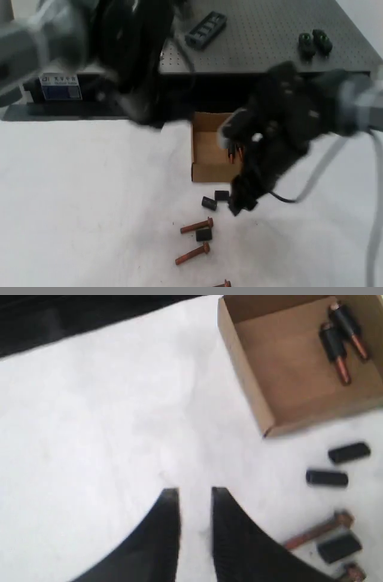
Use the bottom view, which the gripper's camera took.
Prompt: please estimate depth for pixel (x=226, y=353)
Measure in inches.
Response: Roughly 14.3 inches.

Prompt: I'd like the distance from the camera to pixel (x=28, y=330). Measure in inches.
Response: Roughly 15.5 inches.

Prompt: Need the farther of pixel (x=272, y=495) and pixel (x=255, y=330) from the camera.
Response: Pixel (x=255, y=330).

